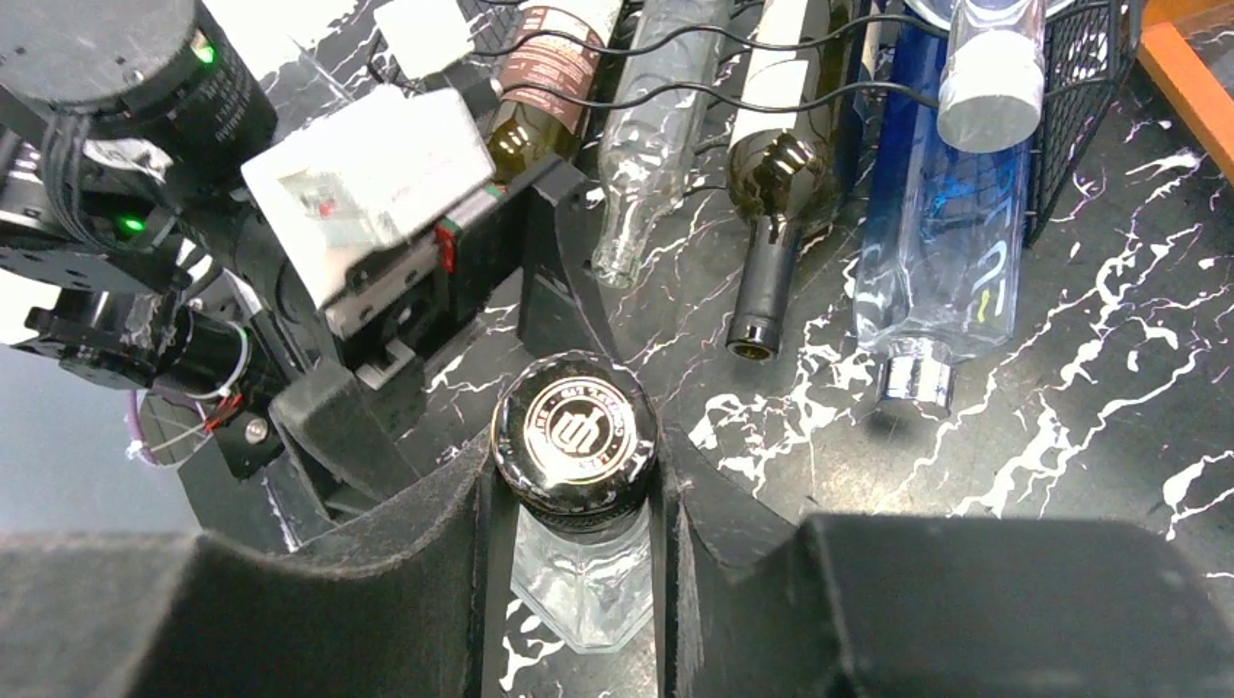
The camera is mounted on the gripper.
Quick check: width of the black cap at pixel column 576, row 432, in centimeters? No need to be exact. Approximately 3 cm.
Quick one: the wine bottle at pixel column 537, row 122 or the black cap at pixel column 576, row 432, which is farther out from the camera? The wine bottle.
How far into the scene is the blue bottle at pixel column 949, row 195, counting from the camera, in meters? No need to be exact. Approximately 0.30 m.
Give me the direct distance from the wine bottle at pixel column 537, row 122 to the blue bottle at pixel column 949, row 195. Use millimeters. Approximately 251 mm.
